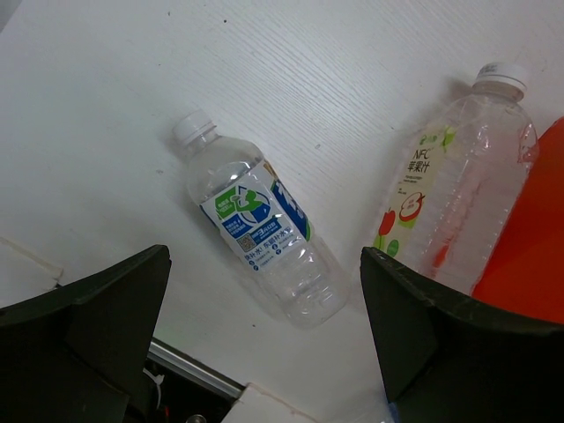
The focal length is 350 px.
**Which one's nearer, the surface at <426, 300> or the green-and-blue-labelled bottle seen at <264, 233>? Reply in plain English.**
The surface at <426, 300>, by the look of it.

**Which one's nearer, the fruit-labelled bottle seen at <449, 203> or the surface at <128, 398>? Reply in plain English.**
The surface at <128, 398>, by the look of it.

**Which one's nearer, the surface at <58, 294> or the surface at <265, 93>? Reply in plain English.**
The surface at <58, 294>, by the look of it.

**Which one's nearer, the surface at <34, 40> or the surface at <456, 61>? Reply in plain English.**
The surface at <34, 40>, by the look of it.

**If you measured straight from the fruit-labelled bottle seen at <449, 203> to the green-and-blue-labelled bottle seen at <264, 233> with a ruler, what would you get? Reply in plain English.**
I'd say 14.4 cm.

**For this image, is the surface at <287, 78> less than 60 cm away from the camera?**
yes

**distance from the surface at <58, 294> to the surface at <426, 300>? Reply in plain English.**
Straight line: 9.5 cm.

